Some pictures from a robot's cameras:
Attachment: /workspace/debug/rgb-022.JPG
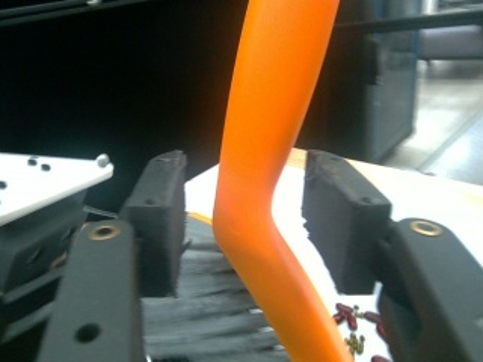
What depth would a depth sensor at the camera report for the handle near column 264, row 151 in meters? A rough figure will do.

0.09 meters

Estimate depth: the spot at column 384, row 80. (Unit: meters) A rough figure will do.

1.61 meters

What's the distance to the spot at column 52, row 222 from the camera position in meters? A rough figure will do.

0.15 meters

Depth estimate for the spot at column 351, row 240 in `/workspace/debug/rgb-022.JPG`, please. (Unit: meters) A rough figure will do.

0.08 meters

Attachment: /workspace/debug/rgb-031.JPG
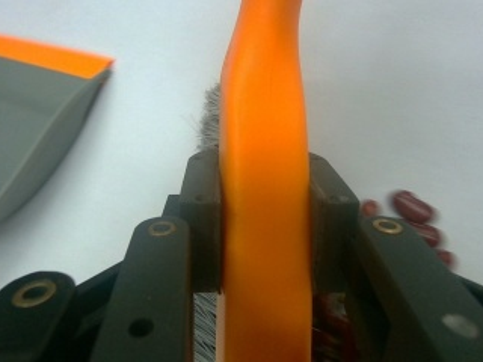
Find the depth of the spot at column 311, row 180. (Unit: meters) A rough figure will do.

0.09 meters

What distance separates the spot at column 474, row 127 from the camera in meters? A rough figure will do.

0.12 meters

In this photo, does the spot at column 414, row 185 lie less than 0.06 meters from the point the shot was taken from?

no

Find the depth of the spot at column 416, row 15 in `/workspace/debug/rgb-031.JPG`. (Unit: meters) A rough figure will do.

0.13 meters

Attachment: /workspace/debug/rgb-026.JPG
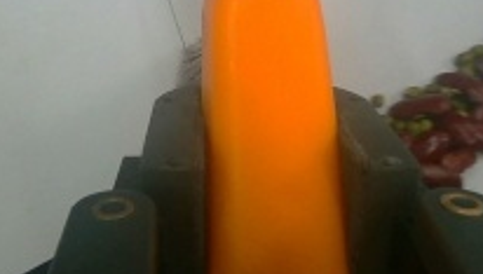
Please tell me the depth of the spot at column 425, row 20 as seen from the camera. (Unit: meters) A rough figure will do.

0.16 meters

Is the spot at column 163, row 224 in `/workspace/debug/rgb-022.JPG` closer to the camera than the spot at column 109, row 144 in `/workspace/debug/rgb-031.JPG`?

yes

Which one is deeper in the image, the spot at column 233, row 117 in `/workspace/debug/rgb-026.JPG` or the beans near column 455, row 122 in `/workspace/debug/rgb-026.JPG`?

the beans near column 455, row 122 in `/workspace/debug/rgb-026.JPG`

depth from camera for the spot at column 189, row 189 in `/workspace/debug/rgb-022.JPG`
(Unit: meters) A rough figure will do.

0.56 meters

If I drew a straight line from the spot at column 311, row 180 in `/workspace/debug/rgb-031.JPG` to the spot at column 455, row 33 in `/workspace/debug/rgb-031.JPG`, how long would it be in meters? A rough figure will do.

0.09 meters

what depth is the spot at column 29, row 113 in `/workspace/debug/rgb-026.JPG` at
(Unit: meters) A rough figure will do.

0.15 meters

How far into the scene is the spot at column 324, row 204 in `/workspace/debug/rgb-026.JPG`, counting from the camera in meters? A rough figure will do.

0.09 meters

